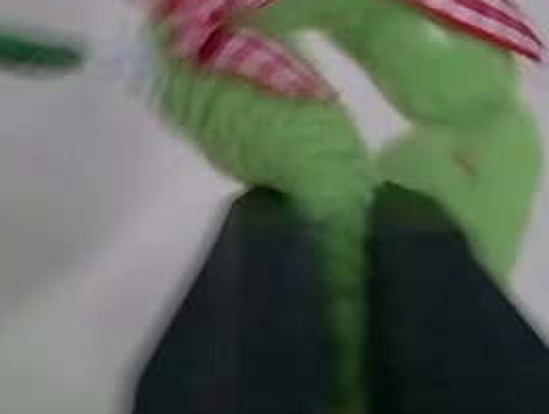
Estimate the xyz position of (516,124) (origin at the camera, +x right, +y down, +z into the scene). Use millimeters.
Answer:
(34, -12, 119)

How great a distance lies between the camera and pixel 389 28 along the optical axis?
11.0 centimetres

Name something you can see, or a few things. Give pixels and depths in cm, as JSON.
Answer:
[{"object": "round green tag", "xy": [385, 42], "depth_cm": 11.1}]

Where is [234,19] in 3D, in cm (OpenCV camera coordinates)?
(-0.5, -2.3, 9.8)

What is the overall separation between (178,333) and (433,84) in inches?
2.22

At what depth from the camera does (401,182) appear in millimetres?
101

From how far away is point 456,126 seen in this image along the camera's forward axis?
113mm

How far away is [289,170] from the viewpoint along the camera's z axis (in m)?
0.092

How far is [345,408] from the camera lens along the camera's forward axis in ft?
0.265

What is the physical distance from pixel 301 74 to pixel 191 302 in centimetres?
3.5

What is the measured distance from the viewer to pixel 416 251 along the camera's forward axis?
7.7cm

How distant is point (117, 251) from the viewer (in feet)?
0.577

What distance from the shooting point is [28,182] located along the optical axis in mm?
177
